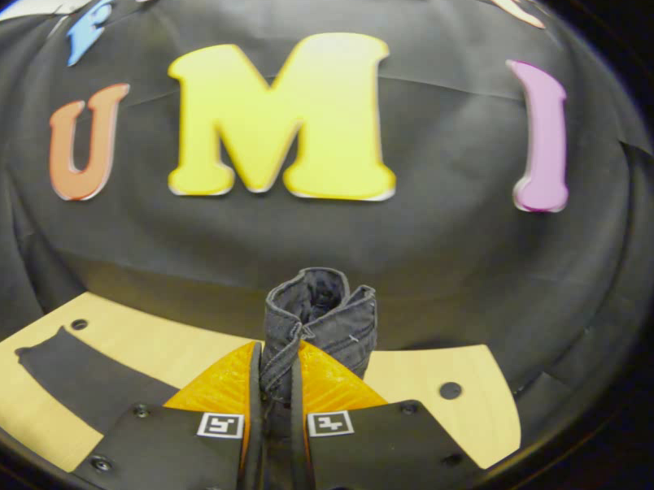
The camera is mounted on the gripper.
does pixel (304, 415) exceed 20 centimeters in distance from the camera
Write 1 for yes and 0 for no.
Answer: 0
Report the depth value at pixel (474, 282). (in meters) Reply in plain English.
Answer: Pixel (474, 282) appears at a camera distance of 0.444 meters.
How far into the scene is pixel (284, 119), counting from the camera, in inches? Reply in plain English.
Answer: In camera coordinates, pixel (284, 119) has a depth of 13.7 inches.
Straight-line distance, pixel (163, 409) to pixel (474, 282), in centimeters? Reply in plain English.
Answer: distance from pixel (163, 409) to pixel (474, 282) is roughly 51.3 centimeters
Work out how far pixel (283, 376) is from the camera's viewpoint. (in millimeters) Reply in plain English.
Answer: Measured from the camera, pixel (283, 376) is 118 millimeters away.
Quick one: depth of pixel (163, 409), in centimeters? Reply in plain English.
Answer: Pixel (163, 409) lies at roughly 6.0 centimeters from the camera.
